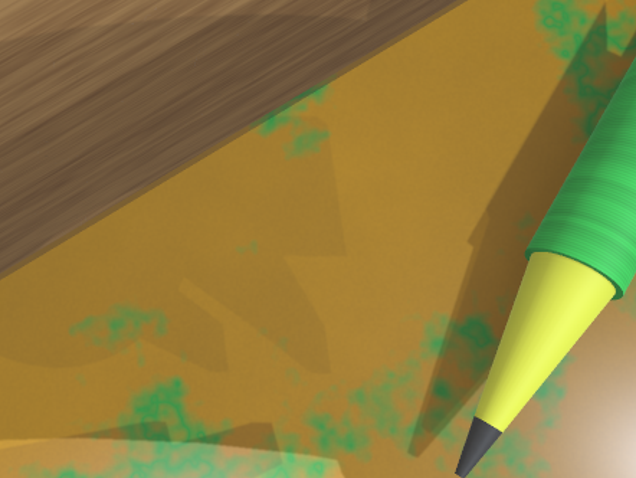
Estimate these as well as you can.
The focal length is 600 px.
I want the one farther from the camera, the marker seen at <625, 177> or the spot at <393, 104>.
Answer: spot at <393, 104>
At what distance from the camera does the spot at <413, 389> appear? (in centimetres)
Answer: 12.1
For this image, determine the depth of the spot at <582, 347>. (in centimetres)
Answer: 12.3
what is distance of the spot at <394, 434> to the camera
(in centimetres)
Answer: 11.9
